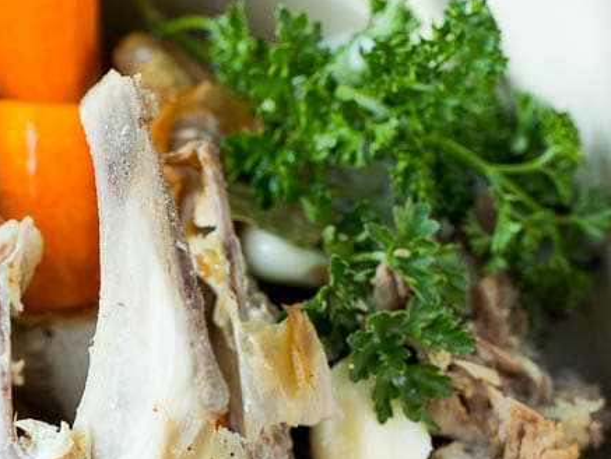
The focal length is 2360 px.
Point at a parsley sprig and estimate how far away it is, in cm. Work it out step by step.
Pixel: (401, 323)
Opposite edges: (368, 212), (413, 417)
Apparent size = √((413 − 368)² + (417 − 212)²) = 210 px
Actual size ≈ 4.8 cm
Depth = focal length × actual size ÷ apparent size = 2360 × 4.8 ÷ 210 = 53.9 cm
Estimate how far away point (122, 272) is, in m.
0.505
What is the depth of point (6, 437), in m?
0.512
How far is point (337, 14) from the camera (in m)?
0.610
